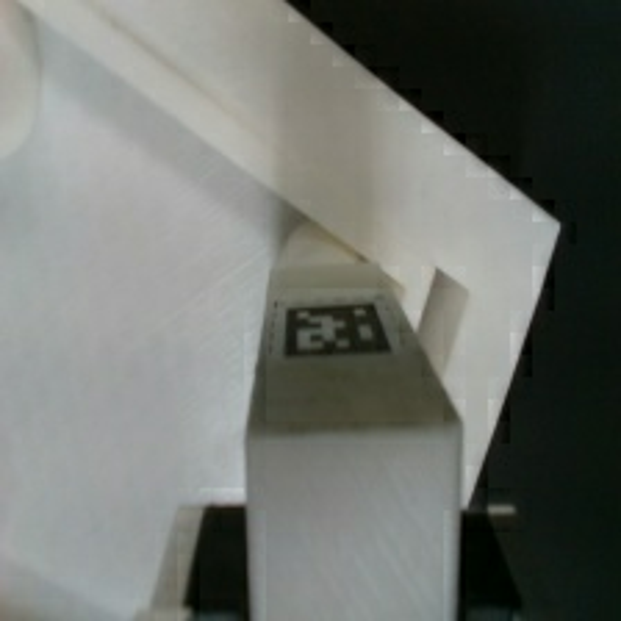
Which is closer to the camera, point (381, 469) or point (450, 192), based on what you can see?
point (381, 469)

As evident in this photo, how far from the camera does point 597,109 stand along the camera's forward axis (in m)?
0.151

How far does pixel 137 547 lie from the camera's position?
0.179 metres

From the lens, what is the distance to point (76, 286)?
0.516ft

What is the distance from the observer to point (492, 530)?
80 mm

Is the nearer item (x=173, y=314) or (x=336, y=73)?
(x=336, y=73)

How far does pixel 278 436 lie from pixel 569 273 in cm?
14.3

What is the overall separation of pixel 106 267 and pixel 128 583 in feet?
0.253

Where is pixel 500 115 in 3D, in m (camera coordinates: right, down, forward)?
(0.064, -0.037, 0.151)

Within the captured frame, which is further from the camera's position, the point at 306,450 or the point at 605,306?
the point at 605,306

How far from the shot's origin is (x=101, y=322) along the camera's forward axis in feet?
0.525

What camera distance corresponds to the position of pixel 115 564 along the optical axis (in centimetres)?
18.0

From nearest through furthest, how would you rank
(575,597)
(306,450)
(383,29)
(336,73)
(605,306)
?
1. (306,450)
2. (336,73)
3. (383,29)
4. (605,306)
5. (575,597)

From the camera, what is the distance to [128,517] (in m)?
0.176

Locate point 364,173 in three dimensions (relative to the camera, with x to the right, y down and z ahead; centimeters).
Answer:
(1.4, -2.2, 12.7)

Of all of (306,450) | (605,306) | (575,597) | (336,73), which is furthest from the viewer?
(575,597)

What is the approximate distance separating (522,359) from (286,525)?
136 millimetres

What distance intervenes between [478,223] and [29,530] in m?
0.181

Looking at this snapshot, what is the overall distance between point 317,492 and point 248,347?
105 mm

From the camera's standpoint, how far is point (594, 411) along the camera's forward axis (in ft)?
0.571

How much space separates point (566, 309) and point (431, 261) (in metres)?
0.069

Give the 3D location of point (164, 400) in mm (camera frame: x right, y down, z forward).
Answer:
(-57, 20, 167)

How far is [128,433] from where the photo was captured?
16.9cm
